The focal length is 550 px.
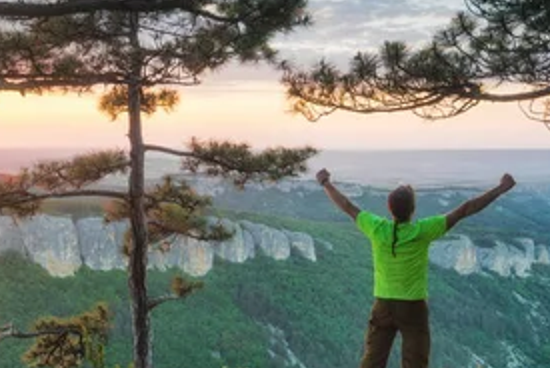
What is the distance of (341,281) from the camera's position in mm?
73805

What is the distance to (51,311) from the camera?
51496 millimetres

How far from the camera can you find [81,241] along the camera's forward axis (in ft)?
211

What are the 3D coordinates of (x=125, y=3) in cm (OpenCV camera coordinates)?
(-110, -130, 440)

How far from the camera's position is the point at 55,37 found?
8135 mm

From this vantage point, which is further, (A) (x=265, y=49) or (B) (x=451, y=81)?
(A) (x=265, y=49)

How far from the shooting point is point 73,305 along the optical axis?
53.8 meters

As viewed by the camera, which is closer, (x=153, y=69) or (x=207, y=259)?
(x=153, y=69)

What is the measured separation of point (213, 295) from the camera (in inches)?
2442

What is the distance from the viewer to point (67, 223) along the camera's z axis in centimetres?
6244

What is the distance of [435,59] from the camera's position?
16.8 feet

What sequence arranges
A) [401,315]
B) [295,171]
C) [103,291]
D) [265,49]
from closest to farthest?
[401,315], [265,49], [295,171], [103,291]

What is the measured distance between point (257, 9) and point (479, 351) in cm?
7161

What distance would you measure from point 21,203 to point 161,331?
1694 inches

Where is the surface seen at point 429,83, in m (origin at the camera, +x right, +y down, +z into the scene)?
(1.42, -0.90, 5.20)

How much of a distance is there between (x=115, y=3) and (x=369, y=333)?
3586mm

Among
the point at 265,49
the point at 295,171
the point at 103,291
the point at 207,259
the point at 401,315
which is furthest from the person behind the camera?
the point at 207,259

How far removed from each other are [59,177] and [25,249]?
5379 centimetres

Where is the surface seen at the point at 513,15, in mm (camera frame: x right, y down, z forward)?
(1979, -1367, 4745)

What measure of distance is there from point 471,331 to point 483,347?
3437 millimetres

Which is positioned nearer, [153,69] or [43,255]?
[153,69]

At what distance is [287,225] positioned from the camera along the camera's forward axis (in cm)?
7877

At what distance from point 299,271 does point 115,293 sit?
2517 centimetres
